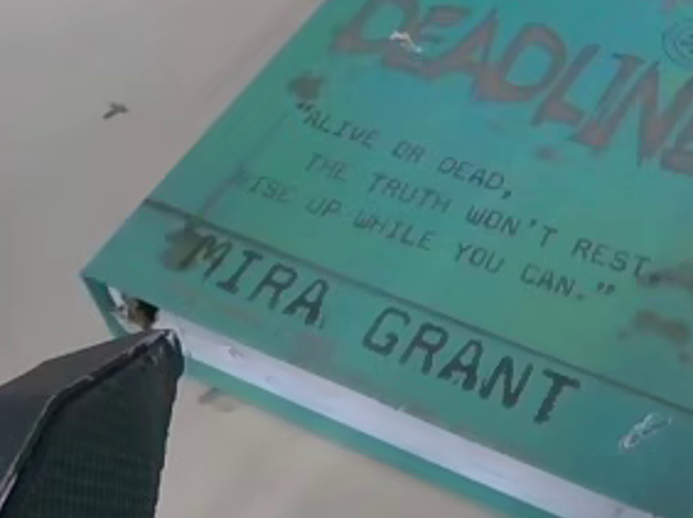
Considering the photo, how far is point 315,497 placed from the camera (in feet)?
0.81

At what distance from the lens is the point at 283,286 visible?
248 millimetres

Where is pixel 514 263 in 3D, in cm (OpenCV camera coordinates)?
(4.3, 0.1, 24.4)

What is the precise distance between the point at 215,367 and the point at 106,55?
14.5cm

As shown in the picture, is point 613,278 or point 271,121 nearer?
point 613,278

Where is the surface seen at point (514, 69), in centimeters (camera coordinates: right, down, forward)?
(5.0, -5.6, 28.5)

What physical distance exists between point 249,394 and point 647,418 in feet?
0.36

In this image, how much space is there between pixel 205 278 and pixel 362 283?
0.134 feet

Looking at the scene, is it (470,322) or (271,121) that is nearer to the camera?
(470,322)

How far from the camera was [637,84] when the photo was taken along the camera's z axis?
0.899ft

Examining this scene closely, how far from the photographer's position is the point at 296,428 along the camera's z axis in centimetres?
26.0

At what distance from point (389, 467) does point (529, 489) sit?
39 mm

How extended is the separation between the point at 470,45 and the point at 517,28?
1.6 centimetres

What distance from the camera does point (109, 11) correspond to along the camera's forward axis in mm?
373

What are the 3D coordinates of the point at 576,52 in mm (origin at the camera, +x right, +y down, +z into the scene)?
(69, -62, 285)

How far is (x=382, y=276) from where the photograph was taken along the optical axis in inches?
9.68

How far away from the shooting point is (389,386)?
0.737 feet

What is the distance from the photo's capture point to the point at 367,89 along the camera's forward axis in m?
0.29

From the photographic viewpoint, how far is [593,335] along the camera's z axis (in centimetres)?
22.7

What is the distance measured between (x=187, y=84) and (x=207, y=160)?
75 millimetres
